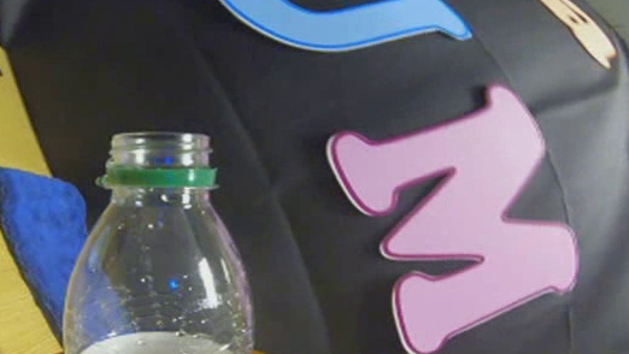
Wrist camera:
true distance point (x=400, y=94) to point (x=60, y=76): 21.7 inches
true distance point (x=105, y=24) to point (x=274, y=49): 11.8 inches
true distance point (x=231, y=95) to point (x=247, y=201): 7.0 inches
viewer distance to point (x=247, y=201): 21.3 inches
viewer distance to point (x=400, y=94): 22.8 inches
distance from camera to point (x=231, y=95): 22.4 inches
